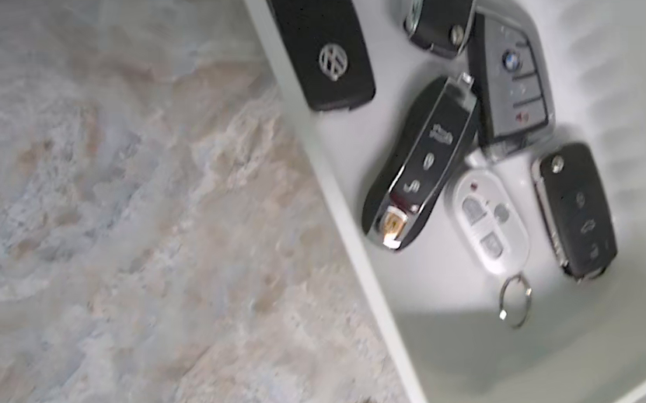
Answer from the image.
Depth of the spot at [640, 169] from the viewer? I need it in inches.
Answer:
About 9.3 in.
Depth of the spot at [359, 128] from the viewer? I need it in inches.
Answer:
About 9.6 in.
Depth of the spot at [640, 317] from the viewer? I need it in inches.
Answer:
About 8.9 in.
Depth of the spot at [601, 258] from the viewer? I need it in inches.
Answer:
About 9.6 in.
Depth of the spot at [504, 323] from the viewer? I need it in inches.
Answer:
About 9.8 in.
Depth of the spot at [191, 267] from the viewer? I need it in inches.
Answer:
About 9.5 in.
